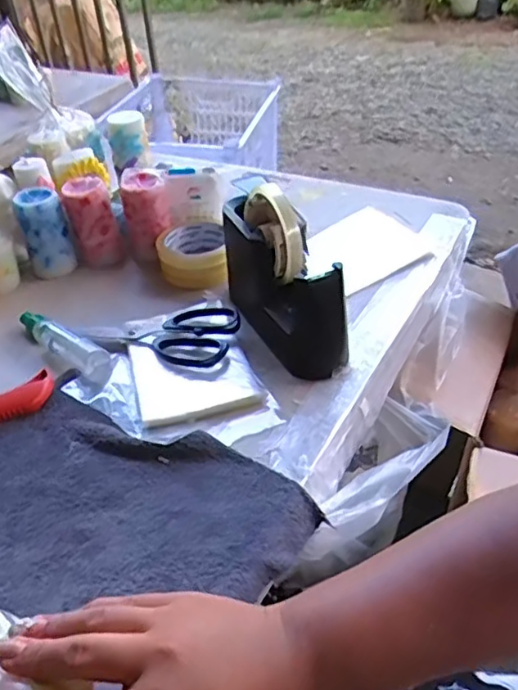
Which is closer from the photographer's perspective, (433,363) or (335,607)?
(335,607)

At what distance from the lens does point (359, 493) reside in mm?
498

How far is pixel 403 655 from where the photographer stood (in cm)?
31.0

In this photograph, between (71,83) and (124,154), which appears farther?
(71,83)

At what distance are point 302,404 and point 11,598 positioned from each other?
0.263 meters

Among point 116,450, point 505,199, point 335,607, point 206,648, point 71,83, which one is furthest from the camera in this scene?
point 505,199

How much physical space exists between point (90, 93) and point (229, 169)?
1.929ft

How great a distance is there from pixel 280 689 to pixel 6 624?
15.0cm

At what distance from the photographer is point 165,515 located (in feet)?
1.467

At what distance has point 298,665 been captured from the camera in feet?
0.978

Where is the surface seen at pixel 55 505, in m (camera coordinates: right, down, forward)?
(-0.152, 0.120, 0.460)

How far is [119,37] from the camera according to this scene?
94.35 inches

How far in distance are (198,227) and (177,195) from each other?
0.149 feet

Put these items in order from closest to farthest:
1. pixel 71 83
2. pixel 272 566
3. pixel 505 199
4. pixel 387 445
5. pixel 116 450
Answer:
pixel 272 566 → pixel 116 450 → pixel 387 445 → pixel 71 83 → pixel 505 199

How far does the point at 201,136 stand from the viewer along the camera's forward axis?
1502 mm

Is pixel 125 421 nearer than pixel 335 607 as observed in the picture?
No

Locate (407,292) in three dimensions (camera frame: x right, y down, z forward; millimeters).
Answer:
(161, -56, 659)

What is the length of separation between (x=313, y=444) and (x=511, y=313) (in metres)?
0.422

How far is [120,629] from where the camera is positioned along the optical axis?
29.8 cm

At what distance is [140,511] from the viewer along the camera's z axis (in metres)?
0.452

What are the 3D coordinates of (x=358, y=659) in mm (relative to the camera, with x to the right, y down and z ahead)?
(50, 157, 305)

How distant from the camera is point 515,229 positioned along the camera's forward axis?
92.09 inches

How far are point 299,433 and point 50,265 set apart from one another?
0.396m
